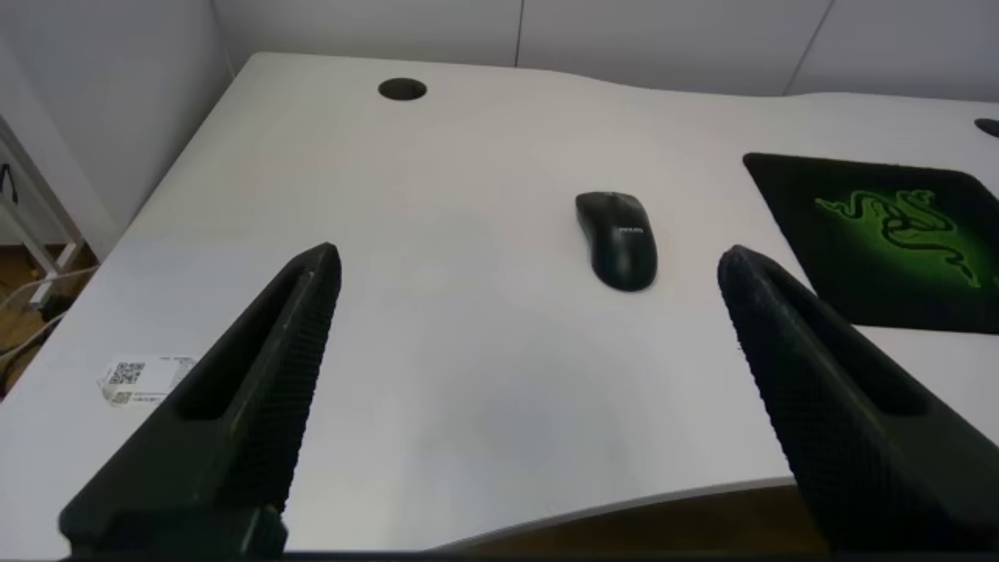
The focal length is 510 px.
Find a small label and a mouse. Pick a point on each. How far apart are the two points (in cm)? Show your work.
Small label: pixel (139, 377), depth ≈ 32.2 cm
Mouse: pixel (618, 236), depth ≈ 41.1 cm
Offset across the image ≈ 34.5 cm
Depth offset = 41.1 − 32.2 = 8.9 cm
Straight-line distance = √(offset across the image² + depth offset²) = √(34.5² + 8.9²) = 35.6 cm
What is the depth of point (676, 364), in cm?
36.5
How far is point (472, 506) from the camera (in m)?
0.284
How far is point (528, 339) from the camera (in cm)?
37.0
